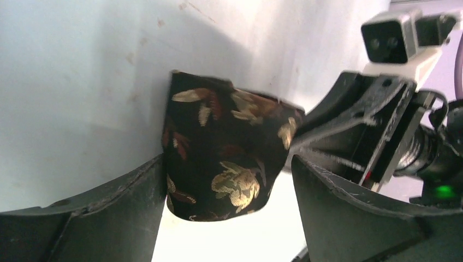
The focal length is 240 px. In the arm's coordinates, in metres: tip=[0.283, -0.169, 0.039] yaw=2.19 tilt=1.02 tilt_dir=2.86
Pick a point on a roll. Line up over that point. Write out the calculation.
Roll: pixel (224, 153)
Where the gripper would land: (229, 159)
Error right in the picture: about -0.015 m
Error up in the picture: about 0.012 m
Picture right, in the arm's axes = (cos(yaw), sin(yaw)) = (cos(2.19), sin(2.19)) = (-0.580, 0.814)
Picture up, in the arm's axes = (-sin(yaw), cos(yaw)) = (-0.814, -0.580)
Move = error right * picture right + error up * picture up = -0.015 * (-0.580, 0.814) + 0.012 * (-0.814, -0.580) = (-0.001, -0.019) m
Goal = tip + move = (0.283, -0.169) + (-0.001, -0.019) = (0.282, -0.188) m
Length of the move = sqrt((-0.001)^2 + (-0.019)^2) = 0.019 m
Lined up before the move (within 0.02 m)? 0.019 < 0.02, so yes
